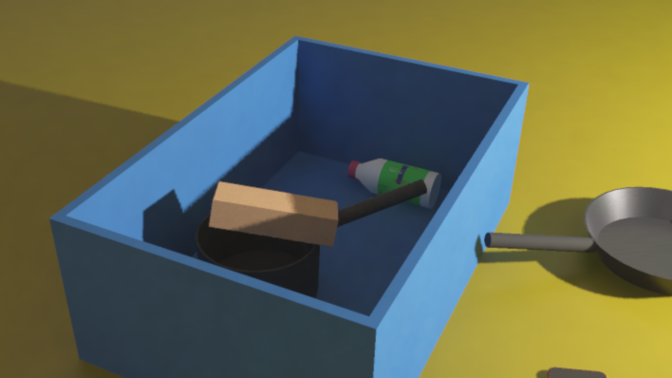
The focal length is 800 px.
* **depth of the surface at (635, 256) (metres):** 1.21
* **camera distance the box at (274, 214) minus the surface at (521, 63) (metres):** -0.78
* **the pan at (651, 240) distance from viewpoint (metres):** 1.25
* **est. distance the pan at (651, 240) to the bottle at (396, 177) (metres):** 0.41
